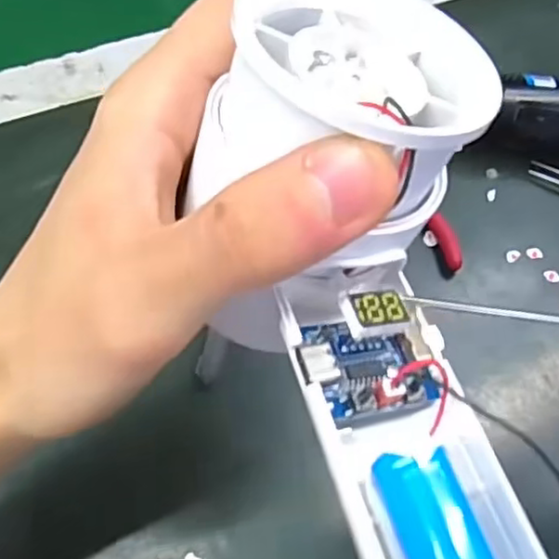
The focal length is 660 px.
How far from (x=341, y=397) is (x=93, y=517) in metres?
0.17

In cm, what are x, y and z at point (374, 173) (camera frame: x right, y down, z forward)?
(1.7, -1.9, 11.5)

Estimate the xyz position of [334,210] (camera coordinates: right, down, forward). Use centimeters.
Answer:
(1.0, -1.3, 11.7)

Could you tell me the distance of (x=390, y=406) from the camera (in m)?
0.14

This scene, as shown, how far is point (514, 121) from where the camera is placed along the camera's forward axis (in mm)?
332

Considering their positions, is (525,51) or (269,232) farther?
(525,51)

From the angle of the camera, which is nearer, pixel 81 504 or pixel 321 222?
pixel 321 222

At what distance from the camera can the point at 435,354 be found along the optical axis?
0.15 meters

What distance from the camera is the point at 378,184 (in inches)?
4.56

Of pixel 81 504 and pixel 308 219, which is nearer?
pixel 308 219

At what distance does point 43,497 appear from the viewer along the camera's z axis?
27.4cm

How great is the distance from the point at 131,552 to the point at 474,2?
1.218 feet

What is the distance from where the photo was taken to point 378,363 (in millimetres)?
146

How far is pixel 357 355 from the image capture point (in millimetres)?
146

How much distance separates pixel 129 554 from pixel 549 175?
276mm

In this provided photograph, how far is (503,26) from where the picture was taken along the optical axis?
408mm

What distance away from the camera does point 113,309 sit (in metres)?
0.13

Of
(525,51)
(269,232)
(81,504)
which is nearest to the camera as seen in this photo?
(269,232)

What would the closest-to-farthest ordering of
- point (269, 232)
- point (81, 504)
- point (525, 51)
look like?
point (269, 232) < point (81, 504) < point (525, 51)

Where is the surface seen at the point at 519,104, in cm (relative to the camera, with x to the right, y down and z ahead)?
(12.5, -9.1, 32.9)

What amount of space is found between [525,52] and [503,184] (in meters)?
0.11

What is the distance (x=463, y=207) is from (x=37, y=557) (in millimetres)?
252

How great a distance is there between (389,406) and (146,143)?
7.7 centimetres
